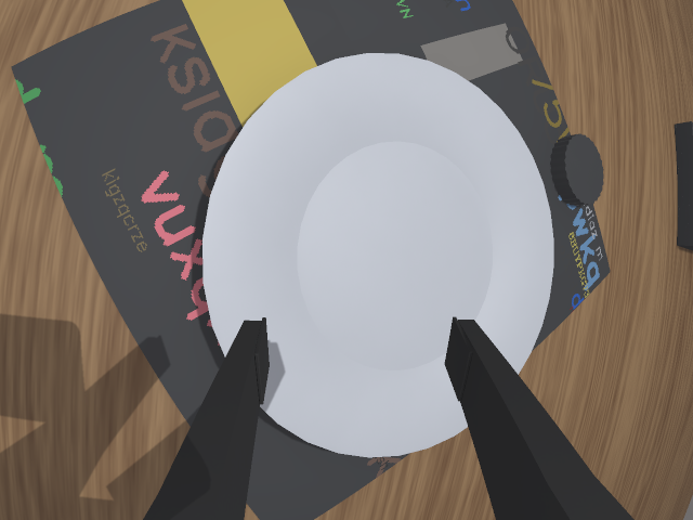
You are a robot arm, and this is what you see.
[request] Checking: how far is the plate @ (376, 247) from my camera right now?
[reply] 23.3 cm.
[request] I'm checking: the point at (253, 482) further than 10 cm from the camera?
[reply] Yes.
[request] Looking at this photo, is the cap @ (577, 170) or the point at (361, 514) farther from where the picture was taken?
[reply] The cap @ (577, 170).
[request] Tell me the distance from the viewpoint to the point at (141, 335).
[reply] 18.9 cm.
